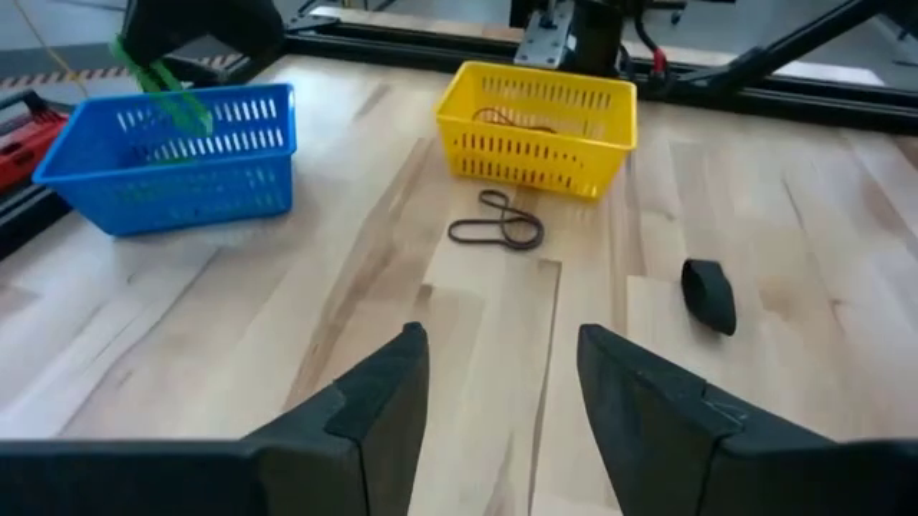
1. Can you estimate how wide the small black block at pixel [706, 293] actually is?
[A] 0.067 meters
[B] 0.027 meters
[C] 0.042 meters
B
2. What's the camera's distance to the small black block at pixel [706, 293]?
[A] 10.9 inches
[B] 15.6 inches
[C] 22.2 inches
A
